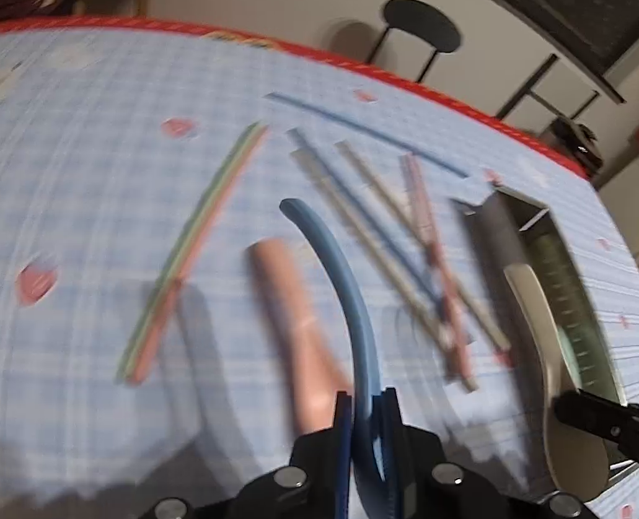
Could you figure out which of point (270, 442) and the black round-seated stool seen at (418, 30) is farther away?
The black round-seated stool seen at (418, 30)
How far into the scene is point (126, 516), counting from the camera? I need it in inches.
~4.9 inches
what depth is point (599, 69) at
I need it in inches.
~50.5 inches
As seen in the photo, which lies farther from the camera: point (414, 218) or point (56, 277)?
Point (414, 218)
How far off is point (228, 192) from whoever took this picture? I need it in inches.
~10.0 inches
